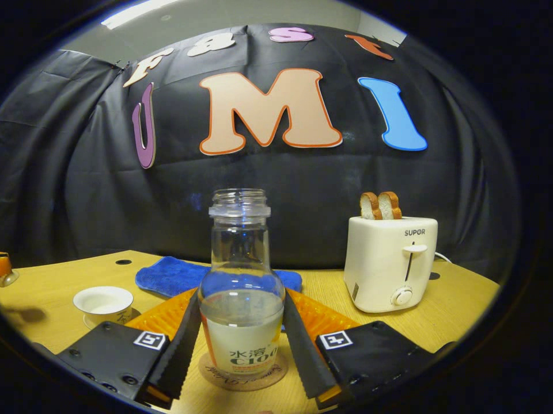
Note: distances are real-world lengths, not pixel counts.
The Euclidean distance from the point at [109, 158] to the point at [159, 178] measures 14.4 inches.
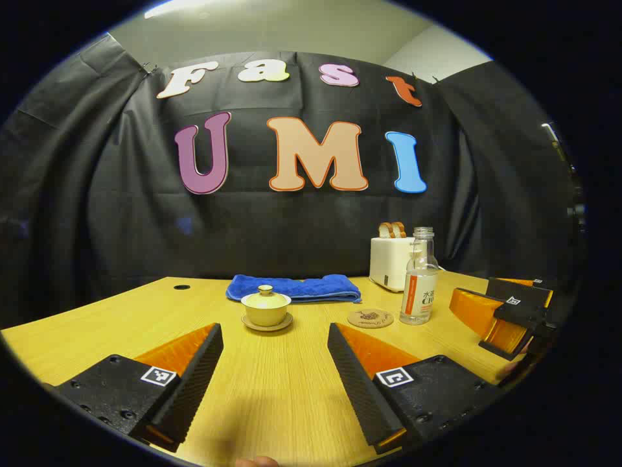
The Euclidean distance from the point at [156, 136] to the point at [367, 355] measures 37.7 inches.
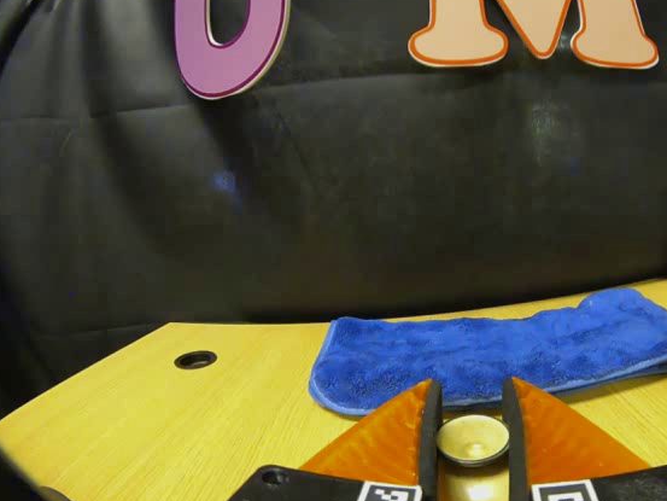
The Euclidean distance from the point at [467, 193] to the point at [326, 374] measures 10.9 inches.
